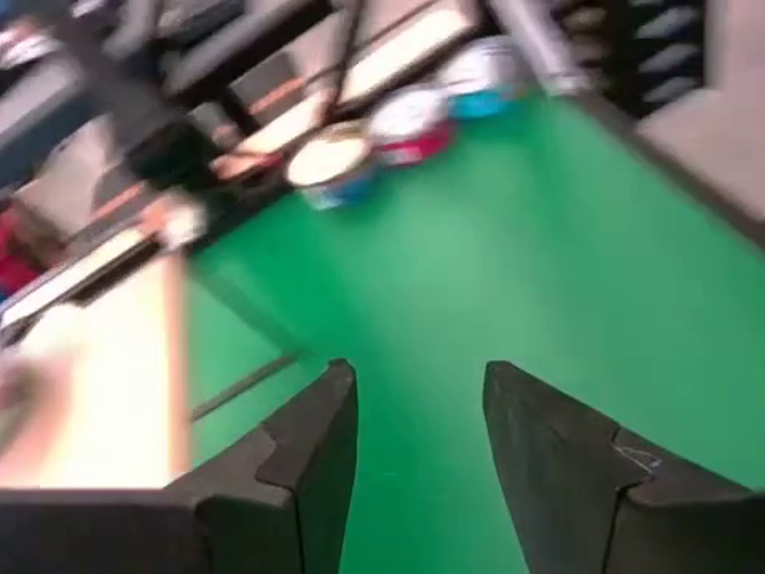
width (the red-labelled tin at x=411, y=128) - 0.078 metres
